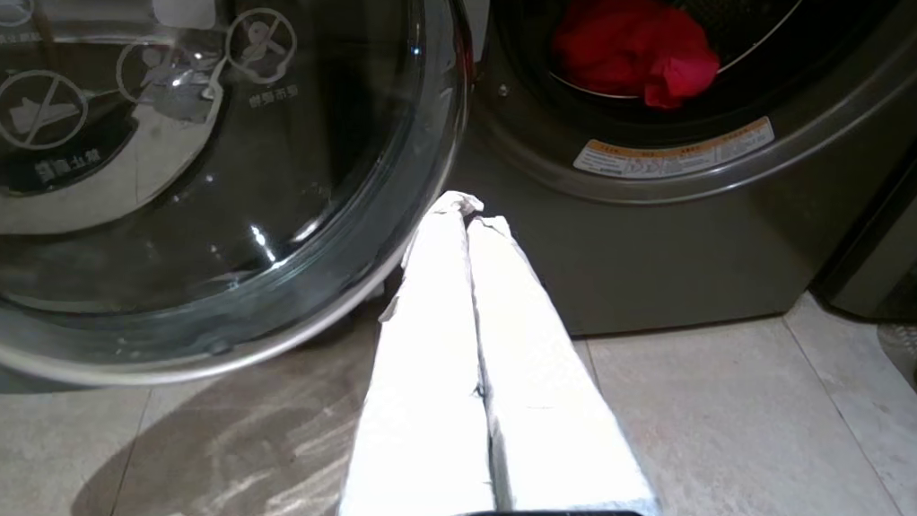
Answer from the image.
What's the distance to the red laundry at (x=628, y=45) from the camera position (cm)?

Around 73.9 centimeters.

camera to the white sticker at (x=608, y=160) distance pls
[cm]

Around 69.9 centimeters.

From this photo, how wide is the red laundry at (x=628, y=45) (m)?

Around 0.138 meters.

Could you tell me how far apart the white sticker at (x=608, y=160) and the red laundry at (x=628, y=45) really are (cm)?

Around 16.2 centimeters.

